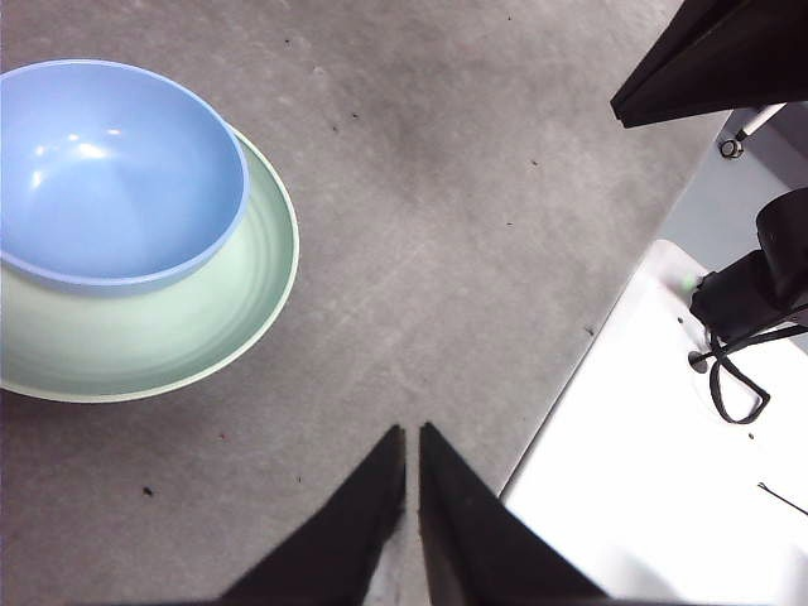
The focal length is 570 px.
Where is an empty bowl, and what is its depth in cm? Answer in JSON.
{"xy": [111, 171], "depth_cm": 30.6}
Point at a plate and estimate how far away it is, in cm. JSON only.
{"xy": [166, 328], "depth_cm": 29.2}
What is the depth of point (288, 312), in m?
0.35
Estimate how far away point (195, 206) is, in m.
0.31
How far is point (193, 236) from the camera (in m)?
0.31
